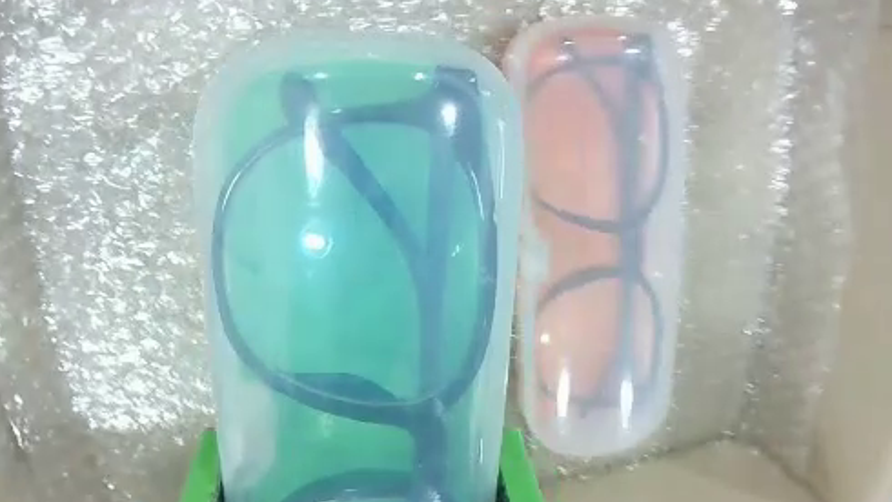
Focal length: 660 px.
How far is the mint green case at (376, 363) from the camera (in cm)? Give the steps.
True size ≈ 5.2 cm
Endpoints: (213, 363), (505, 363)
Size in pixels = 505 - 213 = 292 px
Depth = focal length * true size / size in pixels = 660 * 5.2 / 292 = 11.8 cm
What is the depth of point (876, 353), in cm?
22.4
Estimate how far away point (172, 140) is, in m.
0.20
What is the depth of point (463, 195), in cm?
10.8
